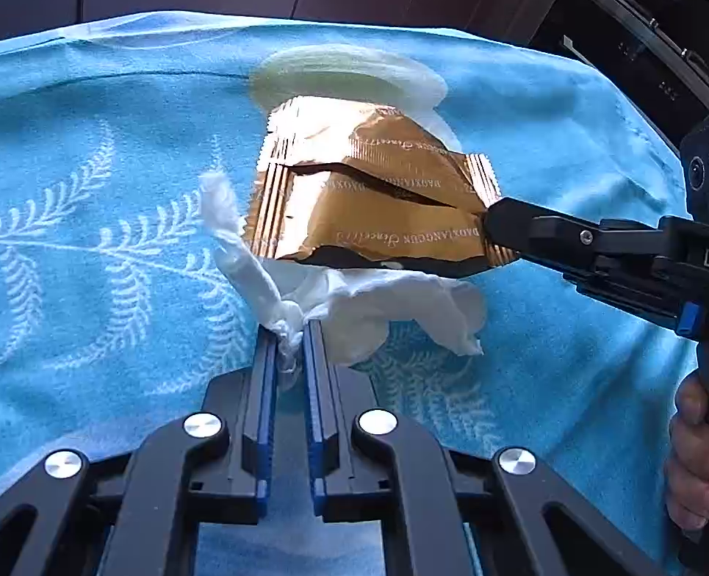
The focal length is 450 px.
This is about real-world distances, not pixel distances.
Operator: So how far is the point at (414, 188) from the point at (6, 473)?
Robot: 6.4 inches
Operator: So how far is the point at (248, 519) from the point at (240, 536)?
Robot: 2.2 inches
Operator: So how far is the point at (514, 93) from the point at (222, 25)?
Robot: 9.0 inches
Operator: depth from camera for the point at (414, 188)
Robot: 6.2 inches
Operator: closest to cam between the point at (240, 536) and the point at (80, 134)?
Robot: the point at (240, 536)
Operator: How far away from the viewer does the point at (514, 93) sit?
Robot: 12.5 inches
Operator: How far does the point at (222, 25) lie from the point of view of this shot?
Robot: 8.3 inches
